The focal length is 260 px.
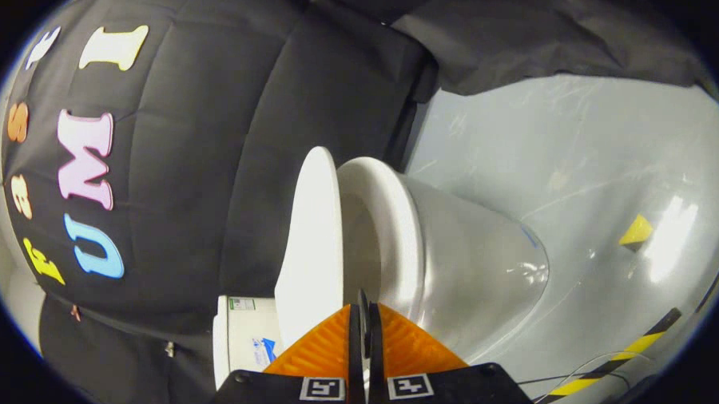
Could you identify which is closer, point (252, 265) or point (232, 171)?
point (232, 171)

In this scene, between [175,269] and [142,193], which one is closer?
[142,193]

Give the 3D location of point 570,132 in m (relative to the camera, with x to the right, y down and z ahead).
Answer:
(0.340, -0.127, 0.291)

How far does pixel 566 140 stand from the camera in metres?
0.30

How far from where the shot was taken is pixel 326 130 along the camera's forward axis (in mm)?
704

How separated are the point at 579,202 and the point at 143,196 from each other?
1.04 metres

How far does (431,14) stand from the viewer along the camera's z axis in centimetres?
44.4

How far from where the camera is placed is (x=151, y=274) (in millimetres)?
707

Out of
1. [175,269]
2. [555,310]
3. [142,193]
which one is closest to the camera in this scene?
[555,310]

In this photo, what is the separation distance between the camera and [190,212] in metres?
0.68

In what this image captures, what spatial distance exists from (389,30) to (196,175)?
2.495 feet

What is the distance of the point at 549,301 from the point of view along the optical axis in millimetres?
268

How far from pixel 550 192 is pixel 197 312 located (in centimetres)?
130.6

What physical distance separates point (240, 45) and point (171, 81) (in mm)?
226

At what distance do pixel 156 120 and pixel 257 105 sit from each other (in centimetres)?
31.3

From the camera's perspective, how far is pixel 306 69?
59.5 cm

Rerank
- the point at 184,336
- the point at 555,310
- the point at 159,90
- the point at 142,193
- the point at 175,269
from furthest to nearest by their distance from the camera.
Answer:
the point at 184,336 > the point at 175,269 > the point at 142,193 > the point at 159,90 > the point at 555,310

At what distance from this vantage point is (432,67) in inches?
27.83

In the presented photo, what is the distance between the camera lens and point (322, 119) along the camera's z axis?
683 millimetres

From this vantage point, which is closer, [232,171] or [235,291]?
[232,171]

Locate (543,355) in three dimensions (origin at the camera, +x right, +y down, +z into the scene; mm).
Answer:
(266, 260, 226)

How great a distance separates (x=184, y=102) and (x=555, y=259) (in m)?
0.90

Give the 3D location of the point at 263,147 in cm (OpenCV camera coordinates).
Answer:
(-26.6, -17.2, 66.2)
